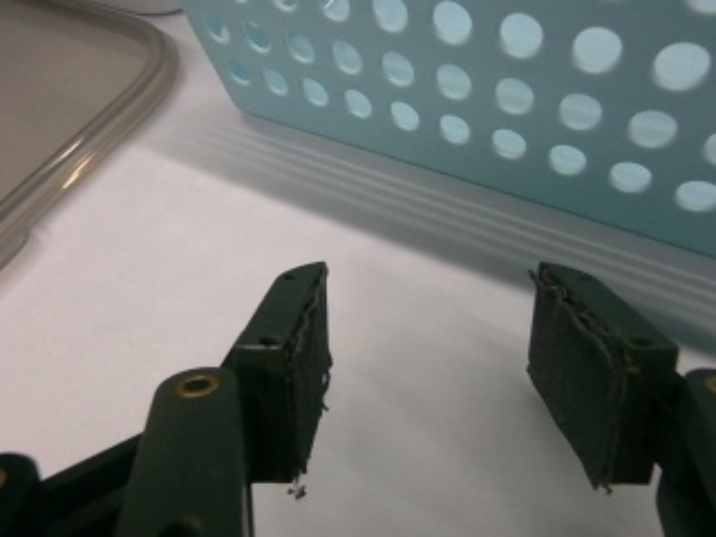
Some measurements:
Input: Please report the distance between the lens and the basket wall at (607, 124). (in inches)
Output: Close to 4.0in.
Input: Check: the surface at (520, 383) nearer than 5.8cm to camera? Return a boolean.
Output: false
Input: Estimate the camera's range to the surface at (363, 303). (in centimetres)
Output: The camera is 13.1cm from the surface at (363, 303).
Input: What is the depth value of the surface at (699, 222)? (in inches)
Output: About 4.4in from the camera.
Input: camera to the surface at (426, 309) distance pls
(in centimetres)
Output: 12.7cm from the camera.
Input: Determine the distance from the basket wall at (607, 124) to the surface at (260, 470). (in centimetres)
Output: It comes to 9.7cm.
